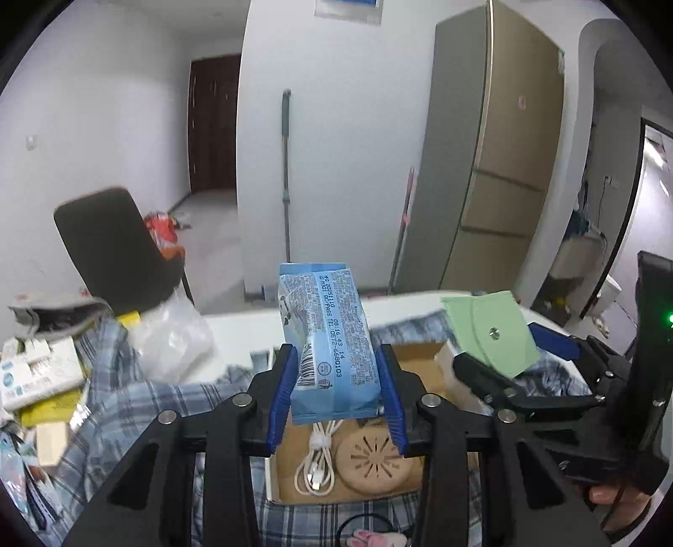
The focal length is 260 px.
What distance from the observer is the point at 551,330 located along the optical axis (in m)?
0.159

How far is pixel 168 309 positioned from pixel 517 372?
0.417 meters

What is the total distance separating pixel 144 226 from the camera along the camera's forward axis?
0.667m

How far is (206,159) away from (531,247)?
12.991ft

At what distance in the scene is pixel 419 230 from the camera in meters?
1.317

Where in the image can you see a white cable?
(316, 459)

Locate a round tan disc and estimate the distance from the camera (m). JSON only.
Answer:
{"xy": [374, 459], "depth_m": 0.217}

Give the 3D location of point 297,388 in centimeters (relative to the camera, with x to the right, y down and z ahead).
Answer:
(-1.7, 4.7, 10.9)

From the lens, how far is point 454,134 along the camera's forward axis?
892 mm

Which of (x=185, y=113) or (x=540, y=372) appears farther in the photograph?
(x=185, y=113)

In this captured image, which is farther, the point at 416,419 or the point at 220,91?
the point at 220,91

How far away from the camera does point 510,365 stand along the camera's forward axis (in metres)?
0.148

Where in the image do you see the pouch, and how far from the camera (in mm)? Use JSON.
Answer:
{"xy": [492, 333], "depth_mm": 159}

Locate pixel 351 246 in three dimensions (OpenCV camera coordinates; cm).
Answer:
(8.3, -21.2, 144.7)

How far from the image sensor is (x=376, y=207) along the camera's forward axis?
1.342 meters

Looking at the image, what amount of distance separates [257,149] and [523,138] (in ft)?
3.877

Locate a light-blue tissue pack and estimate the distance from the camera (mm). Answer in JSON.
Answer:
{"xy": [328, 337], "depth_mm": 119}

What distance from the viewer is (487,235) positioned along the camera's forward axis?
0.977 metres

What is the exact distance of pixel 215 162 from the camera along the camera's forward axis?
10.457 ft

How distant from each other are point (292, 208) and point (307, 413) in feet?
4.122

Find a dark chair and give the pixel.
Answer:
[114,248]

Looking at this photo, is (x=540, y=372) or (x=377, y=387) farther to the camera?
(x=540, y=372)

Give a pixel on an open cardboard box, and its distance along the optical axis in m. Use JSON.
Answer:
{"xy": [421, 358], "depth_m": 0.345}
